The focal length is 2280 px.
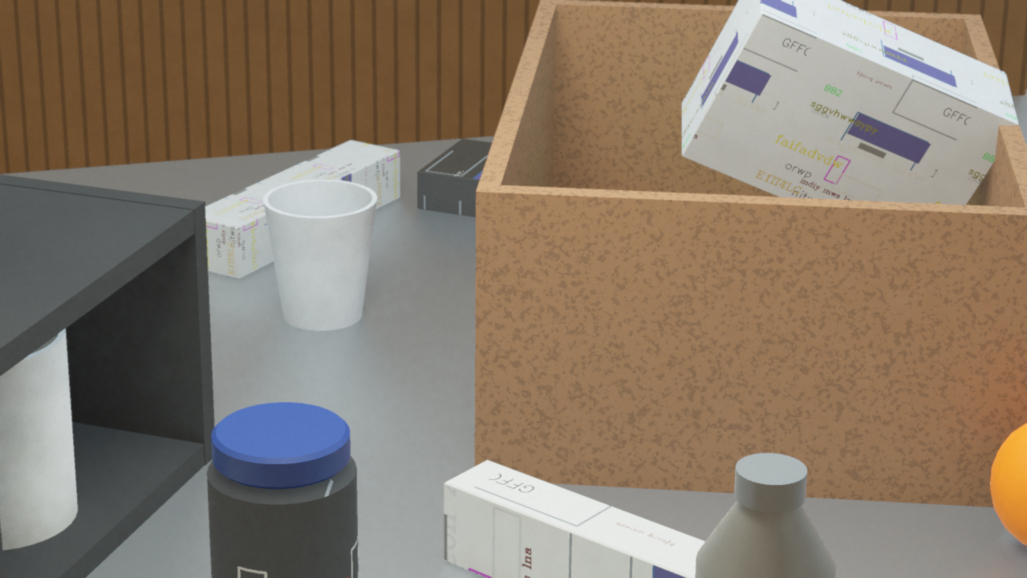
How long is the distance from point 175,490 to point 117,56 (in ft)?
8.994

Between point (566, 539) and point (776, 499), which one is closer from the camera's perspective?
point (776, 499)

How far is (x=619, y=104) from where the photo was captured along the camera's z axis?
62.48 inches

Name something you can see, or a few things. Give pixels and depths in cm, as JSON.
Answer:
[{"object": "cup", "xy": [321, 250], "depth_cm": 143.5}]

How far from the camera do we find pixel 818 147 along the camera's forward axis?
1339mm

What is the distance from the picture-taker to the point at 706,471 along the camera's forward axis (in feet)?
4.118

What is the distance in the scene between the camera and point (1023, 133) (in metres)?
1.860

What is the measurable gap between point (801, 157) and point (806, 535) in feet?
1.404

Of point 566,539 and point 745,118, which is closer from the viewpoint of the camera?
point 566,539

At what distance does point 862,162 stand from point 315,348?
36.1 cm

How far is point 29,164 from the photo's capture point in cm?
400.1

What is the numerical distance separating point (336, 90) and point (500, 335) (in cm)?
266.5

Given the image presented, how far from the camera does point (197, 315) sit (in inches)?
49.18

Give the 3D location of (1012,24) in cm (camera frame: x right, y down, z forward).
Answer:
(79.8, -42.2, 364.2)

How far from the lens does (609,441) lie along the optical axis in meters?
1.254

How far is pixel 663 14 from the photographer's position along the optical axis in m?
1.560

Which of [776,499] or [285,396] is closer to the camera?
[776,499]

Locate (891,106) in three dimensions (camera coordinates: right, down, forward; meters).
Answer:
(0.219, -0.106, 1.321)
